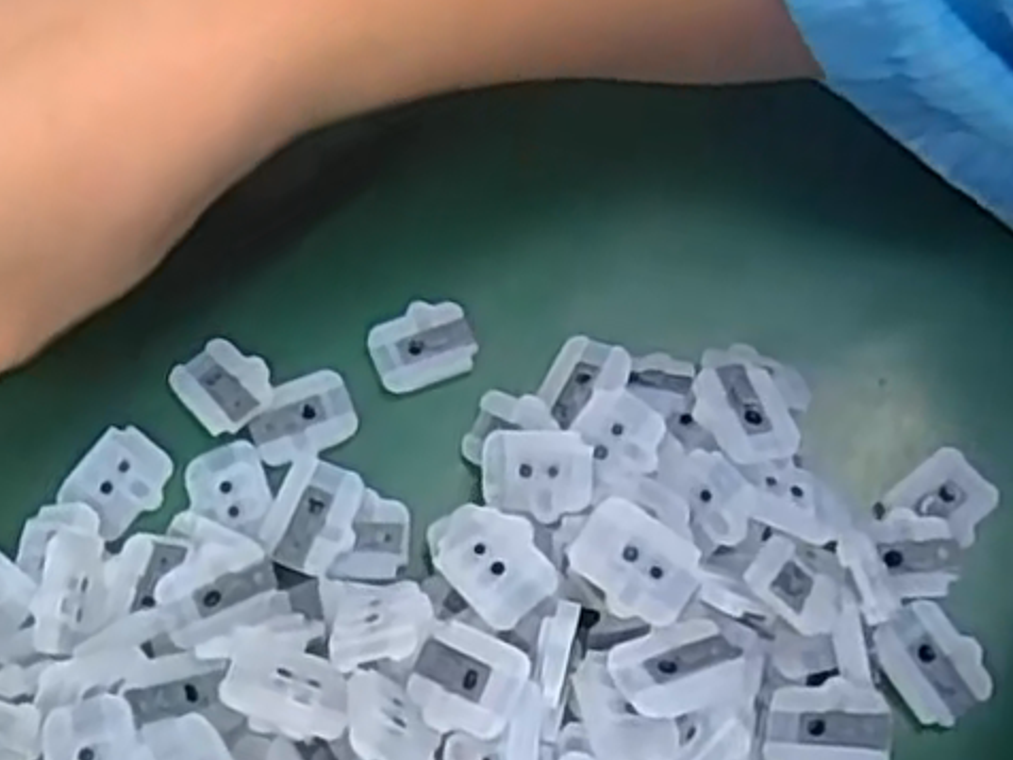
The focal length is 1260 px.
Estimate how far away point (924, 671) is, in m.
0.236
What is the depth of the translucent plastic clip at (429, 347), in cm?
26.5
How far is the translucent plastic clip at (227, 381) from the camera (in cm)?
26.0
